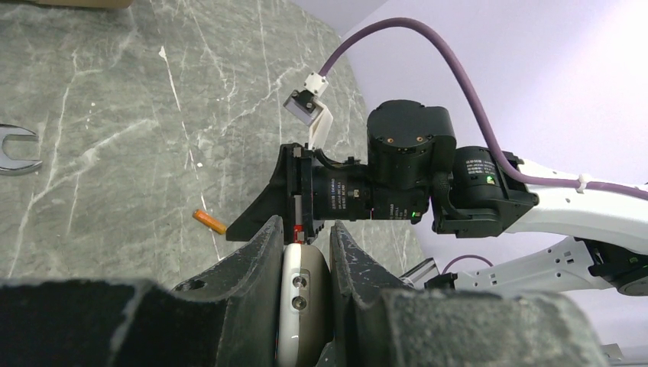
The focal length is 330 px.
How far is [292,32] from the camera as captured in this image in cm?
75.7

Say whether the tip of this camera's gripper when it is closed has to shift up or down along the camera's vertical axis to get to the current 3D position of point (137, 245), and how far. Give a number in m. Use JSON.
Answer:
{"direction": "down", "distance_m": 0.041}

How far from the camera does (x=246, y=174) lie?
475 mm

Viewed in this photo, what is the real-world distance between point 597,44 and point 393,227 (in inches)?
22.21

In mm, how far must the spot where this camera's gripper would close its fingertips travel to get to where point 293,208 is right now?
168

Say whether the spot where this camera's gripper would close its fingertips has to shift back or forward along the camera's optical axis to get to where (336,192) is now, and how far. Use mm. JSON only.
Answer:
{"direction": "forward", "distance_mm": 167}

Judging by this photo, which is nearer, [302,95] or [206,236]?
[302,95]

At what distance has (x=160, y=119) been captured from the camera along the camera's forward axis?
399mm

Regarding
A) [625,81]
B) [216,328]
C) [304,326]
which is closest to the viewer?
[216,328]

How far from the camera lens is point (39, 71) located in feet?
1.034

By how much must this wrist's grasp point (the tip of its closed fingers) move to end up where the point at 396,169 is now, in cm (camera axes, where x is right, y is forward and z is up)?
(6.6, 12.2, 3.1)

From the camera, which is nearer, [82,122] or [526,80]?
[82,122]

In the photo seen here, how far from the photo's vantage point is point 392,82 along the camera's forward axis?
927mm

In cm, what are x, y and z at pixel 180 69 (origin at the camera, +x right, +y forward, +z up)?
(-19.7, 45.4, 16.1)

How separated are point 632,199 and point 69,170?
1.780 ft

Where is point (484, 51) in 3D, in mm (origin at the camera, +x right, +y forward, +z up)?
(390, 788, 323)

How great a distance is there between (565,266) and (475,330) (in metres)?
0.504

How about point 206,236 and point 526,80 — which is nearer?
point 206,236

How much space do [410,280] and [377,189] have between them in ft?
1.642

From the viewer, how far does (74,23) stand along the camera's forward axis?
360 mm

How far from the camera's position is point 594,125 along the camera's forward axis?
672 millimetres

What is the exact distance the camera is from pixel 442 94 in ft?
2.781

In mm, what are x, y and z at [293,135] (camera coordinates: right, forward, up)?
(-55, 603, 91)

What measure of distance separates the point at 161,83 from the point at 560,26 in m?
0.800

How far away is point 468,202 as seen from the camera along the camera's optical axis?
29.1cm

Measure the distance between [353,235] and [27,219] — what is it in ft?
1.566

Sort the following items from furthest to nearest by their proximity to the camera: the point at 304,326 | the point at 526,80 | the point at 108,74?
the point at 526,80 > the point at 108,74 > the point at 304,326
